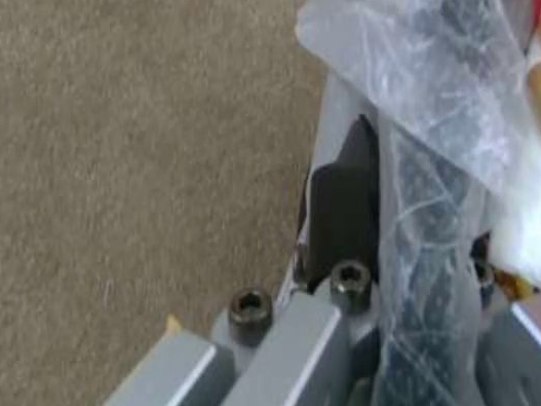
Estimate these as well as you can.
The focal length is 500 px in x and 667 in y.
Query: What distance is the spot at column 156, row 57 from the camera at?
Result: 41.0 cm
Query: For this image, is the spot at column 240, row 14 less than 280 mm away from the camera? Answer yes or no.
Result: no
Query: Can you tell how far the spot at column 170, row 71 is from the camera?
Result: 41.0 cm
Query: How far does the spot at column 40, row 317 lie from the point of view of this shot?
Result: 35.5 cm
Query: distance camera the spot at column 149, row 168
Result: 39.0 cm
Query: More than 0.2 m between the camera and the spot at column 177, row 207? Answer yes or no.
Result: yes
